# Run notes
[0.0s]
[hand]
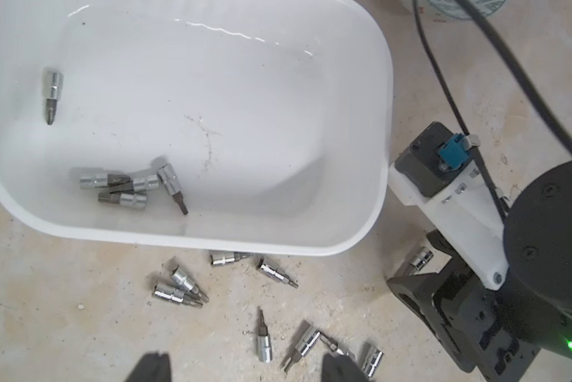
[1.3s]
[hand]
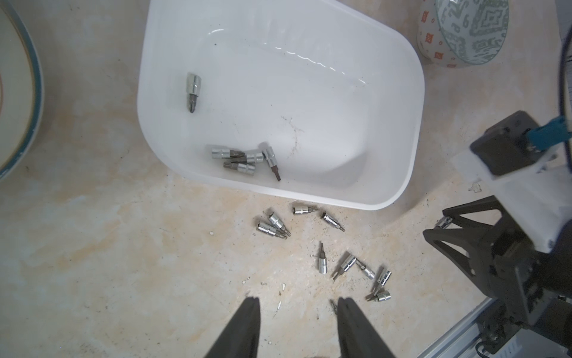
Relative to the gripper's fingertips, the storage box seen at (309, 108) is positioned 2.3 centimetres right, 5.7 centimetres up and 18.8 centimetres forward.
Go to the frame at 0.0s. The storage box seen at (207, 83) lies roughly 21.9 centimetres from the fingertips.
